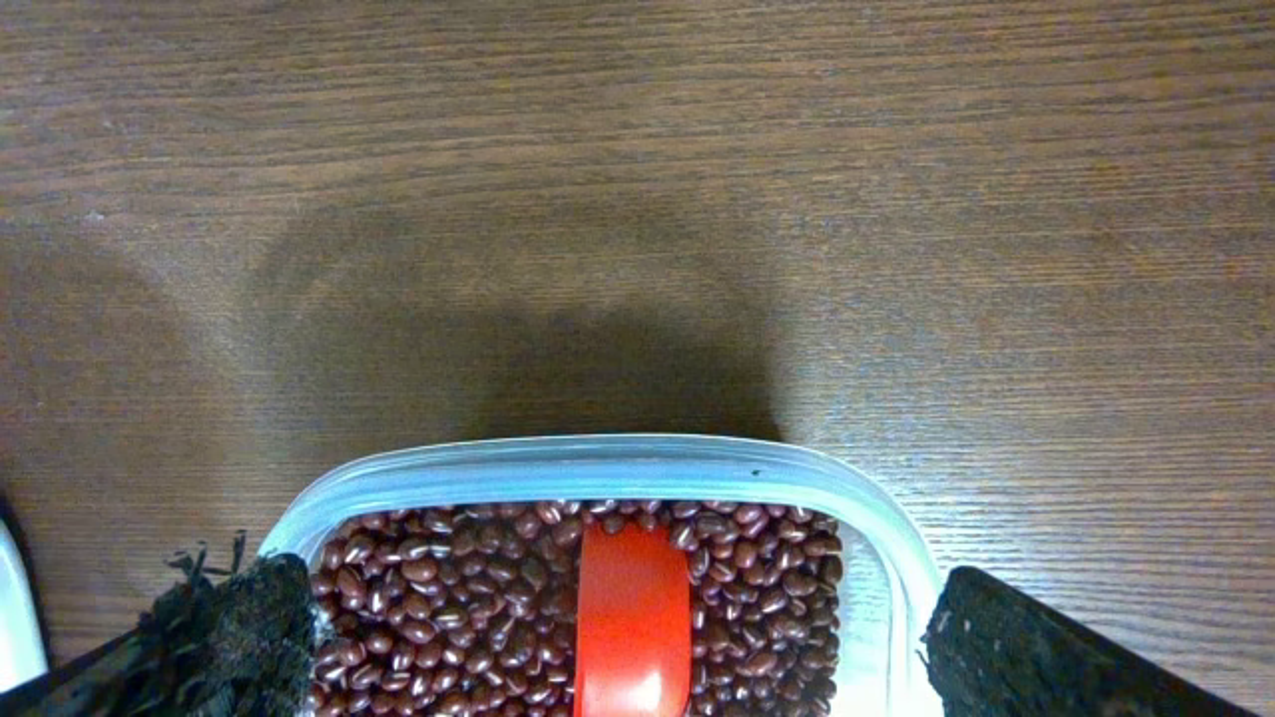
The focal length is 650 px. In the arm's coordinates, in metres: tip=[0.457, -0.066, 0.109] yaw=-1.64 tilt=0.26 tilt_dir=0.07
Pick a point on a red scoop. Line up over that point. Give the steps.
Red scoop: pixel (634, 584)
Where the gripper would land: (640, 484)
Offset right in the image ≈ -0.002 m
Offset up in the image ≈ -0.034 m
Image right, in the arm's axes = (cos(yaw), sin(yaw)) = (cos(-1.64), sin(-1.64)) = (-0.069, -0.998)
Image up, in the arm's axes = (-sin(yaw), cos(yaw)) = (0.998, -0.069)
Move = offset right × image right + offset up × image up = -0.002 × (-0.069, -0.998) + (-0.034) × (0.998, -0.069) = (-0.034, 0.004) m
Goal = tip + move = (0.457, -0.066) + (-0.034, 0.004) = (0.423, -0.062) m
Length of the move = √((-0.034)² + 0.004²) = 0.034 m
Lined up before moving (within 0.02 m)? 0.034 ≥ 0.02, so no
